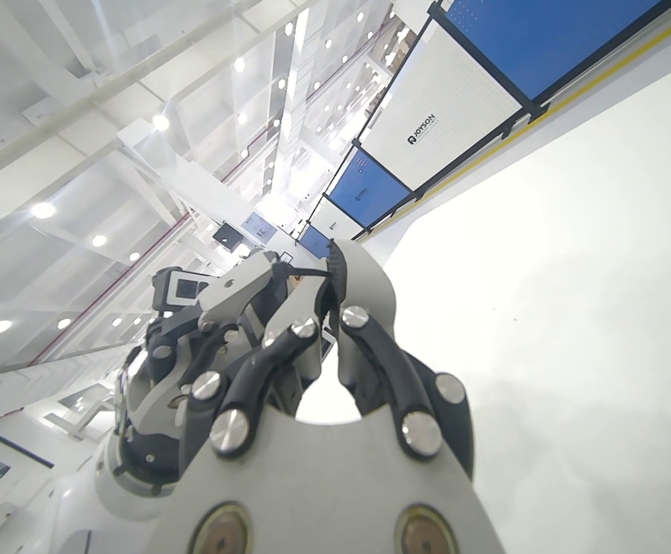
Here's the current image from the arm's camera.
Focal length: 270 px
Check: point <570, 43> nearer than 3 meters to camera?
yes

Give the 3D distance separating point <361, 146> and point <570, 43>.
approx. 1.76 meters

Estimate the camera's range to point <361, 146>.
approx. 2.80 meters

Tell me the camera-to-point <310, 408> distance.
approx. 0.48 meters

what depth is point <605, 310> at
approx. 0.18 meters

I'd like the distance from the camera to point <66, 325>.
approx. 5.88 meters

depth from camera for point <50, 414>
approx. 5.21 meters

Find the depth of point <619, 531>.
approx. 0.12 meters

